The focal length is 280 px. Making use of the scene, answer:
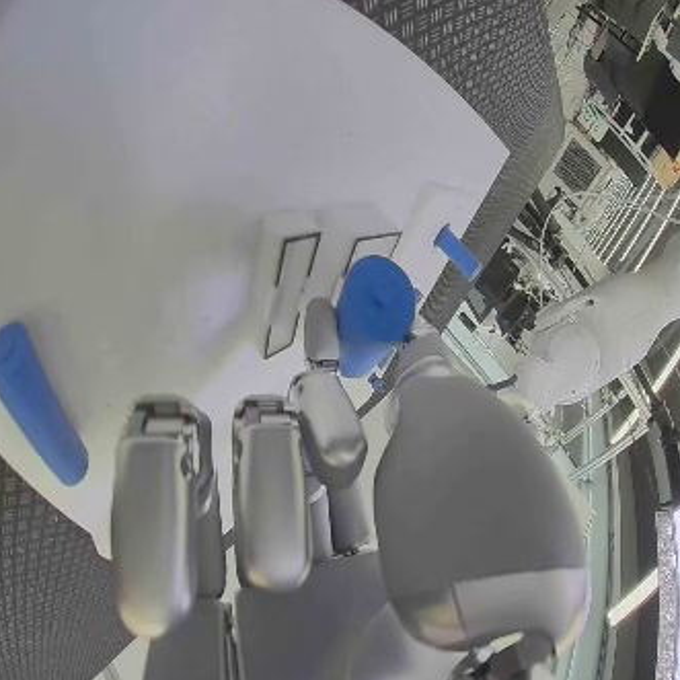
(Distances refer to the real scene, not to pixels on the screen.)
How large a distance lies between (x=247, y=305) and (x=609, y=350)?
40.7 centimetres

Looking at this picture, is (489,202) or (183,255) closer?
(183,255)

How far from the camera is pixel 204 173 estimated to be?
7.5 centimetres

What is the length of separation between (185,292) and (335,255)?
0.065 meters

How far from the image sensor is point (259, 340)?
0.140 meters

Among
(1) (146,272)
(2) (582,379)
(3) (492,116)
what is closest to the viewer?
(1) (146,272)

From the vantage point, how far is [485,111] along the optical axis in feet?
0.543

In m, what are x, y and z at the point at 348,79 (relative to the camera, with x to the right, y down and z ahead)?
(0.001, -0.078, 0.088)

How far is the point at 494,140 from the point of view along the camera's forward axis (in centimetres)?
20.4

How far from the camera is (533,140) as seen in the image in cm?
27.9

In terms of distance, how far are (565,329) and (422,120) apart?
0.287 metres

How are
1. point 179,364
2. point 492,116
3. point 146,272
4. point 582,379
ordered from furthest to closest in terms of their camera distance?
1. point 582,379
2. point 492,116
3. point 179,364
4. point 146,272

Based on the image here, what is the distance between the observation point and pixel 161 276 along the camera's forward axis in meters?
0.082

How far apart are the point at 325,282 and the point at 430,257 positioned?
0.543ft

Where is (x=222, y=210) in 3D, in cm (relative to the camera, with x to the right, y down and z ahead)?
(-4.0, -3.5, 8.8)

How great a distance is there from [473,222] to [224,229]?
316 millimetres

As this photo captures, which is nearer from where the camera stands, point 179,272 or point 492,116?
point 179,272

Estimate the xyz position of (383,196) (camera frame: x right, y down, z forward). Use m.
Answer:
(0.023, -0.065, 0.148)

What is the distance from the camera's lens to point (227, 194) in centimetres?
8.5

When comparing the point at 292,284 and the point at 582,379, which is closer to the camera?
the point at 292,284

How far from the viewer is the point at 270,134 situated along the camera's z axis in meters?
0.083

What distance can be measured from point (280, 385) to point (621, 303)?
0.422m

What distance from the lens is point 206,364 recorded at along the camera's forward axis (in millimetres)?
122
